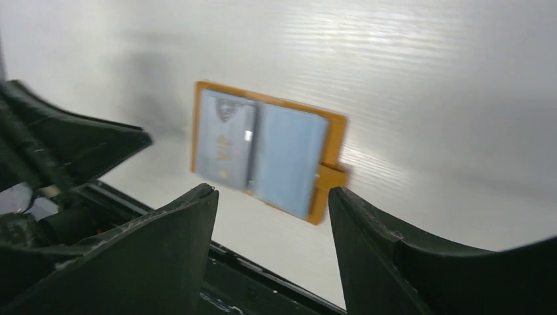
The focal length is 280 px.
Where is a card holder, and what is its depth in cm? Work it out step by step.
Position in the image: (267, 144)
Edge pixels: (255, 196), (280, 99)
Apparent span = sqrt((280 - 255)^2 + (196 - 99)^2) = 100 px
Real span ≈ 9.9 cm
Distance = focal length * real span / apparent span = 280 * 9.9 / 100 = 27.7 cm
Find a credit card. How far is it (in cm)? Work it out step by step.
Position in the image: (226, 111)
Edge pixels: (219, 182), (229, 94)
Apparent span = sqrt((229 - 219)^2 + (182 - 94)^2) = 89 px
Real span ≈ 9.3 cm
Distance = focal length * real span / apparent span = 280 * 9.3 / 89 = 29.3 cm
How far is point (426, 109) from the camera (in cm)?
20.5
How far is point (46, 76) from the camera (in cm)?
43.4
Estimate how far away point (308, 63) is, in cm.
23.8
